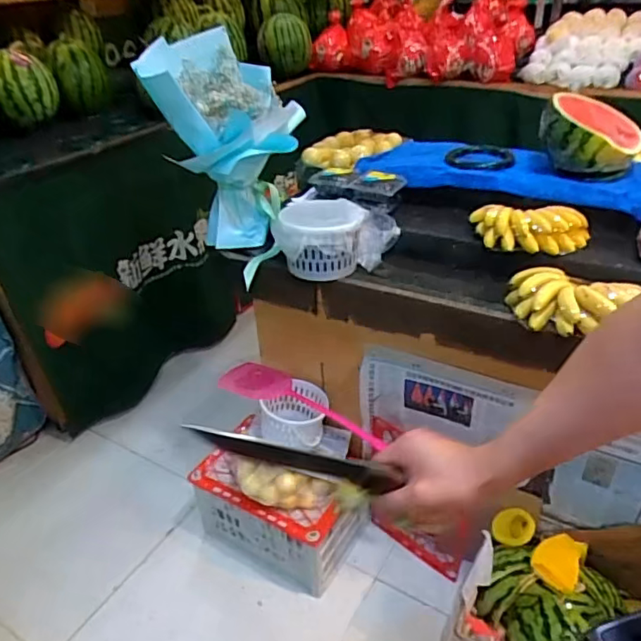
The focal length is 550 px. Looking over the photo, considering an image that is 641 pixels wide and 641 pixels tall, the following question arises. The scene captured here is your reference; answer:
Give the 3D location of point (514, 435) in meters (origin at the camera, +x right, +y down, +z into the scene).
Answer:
(0.170, 0.101, 0.483)

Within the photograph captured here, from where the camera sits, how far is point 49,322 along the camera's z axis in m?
1.97

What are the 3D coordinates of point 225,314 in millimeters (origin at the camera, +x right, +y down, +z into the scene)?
(-402, -25, 2339)

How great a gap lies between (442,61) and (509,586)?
2.30 meters

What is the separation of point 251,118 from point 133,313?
1.18 m

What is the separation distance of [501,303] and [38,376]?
5.668 feet

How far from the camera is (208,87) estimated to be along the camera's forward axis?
125.3cm

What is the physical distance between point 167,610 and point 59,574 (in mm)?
433

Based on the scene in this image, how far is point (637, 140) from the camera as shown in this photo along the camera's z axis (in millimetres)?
1135

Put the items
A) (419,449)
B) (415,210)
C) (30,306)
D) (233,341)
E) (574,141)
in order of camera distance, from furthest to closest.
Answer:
(233,341)
(30,306)
(415,210)
(574,141)
(419,449)

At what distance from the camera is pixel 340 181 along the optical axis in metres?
1.28

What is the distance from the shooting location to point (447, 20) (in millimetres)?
2542

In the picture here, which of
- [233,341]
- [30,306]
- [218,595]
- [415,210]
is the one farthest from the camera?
[233,341]

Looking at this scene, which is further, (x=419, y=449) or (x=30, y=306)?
(x=30, y=306)

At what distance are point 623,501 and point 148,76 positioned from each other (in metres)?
1.35

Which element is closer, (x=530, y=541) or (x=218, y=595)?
(x=530, y=541)

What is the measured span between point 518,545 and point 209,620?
32.04 inches

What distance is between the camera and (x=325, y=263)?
1.14 m

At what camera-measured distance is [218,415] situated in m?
2.09

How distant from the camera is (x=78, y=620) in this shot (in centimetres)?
156.2

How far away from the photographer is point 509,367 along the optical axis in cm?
106.4

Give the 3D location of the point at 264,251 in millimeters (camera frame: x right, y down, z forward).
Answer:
(-135, -167, 1326)

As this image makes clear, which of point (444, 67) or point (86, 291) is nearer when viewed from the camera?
point (86, 291)
